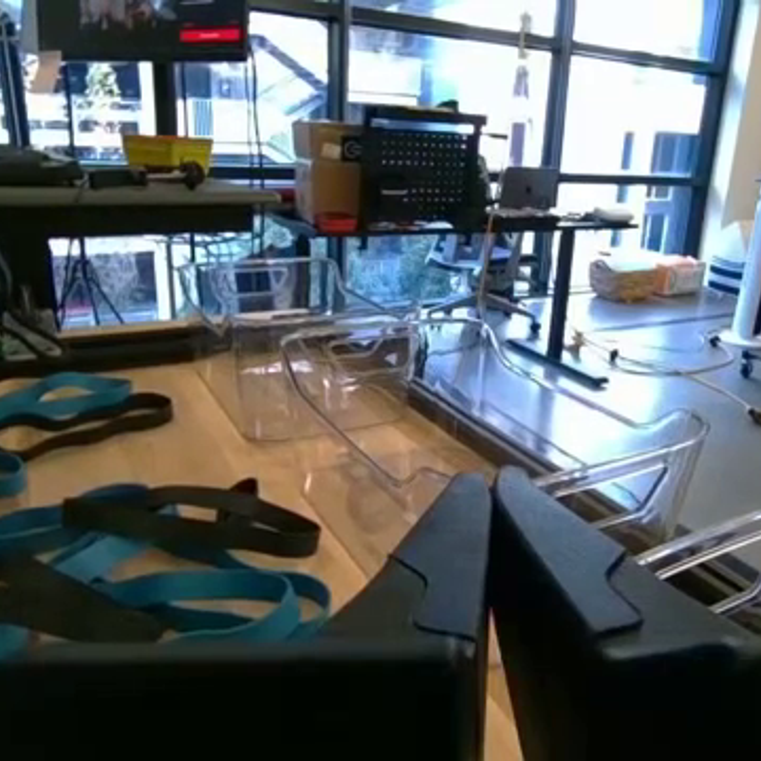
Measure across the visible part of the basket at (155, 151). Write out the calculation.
Real size: about 15.3 cm
Edges: (125, 151), (209, 154)
Apparent size = sqrt((209 - 125)^2 + (154 - 151)^2) = 84 px
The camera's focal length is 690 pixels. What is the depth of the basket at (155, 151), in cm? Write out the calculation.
Depth = focal length * real size / apparent size = 690 * 15.3 / 84 = 125.7 cm
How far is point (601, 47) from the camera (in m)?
4.604
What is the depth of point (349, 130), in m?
2.336
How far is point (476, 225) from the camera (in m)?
2.681
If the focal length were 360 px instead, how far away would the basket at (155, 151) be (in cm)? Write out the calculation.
Depth = focal length * real size / apparent size = 360 * 15.3 / 84 = 65.6 cm
